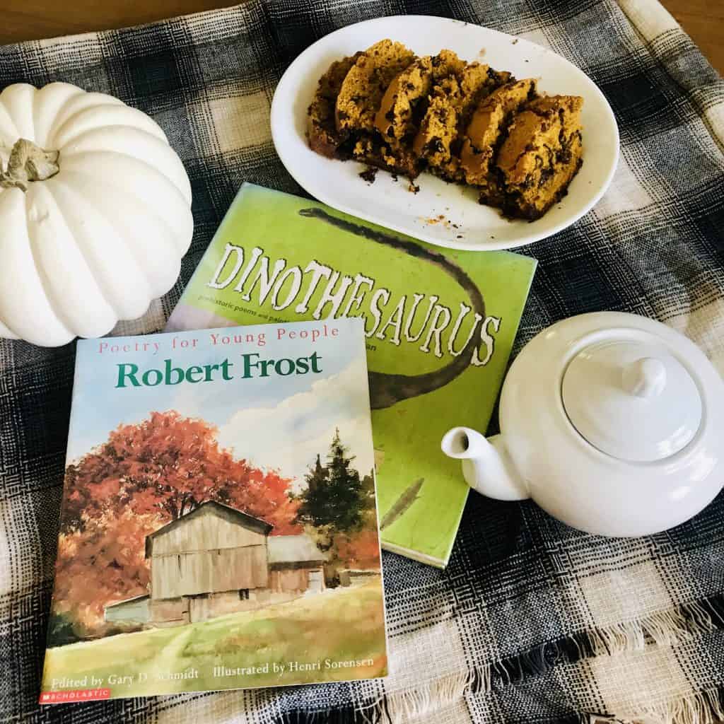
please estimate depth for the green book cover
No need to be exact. 77cm
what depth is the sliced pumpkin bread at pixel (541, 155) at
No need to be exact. 77cm
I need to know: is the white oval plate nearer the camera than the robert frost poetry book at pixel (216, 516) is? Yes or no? no
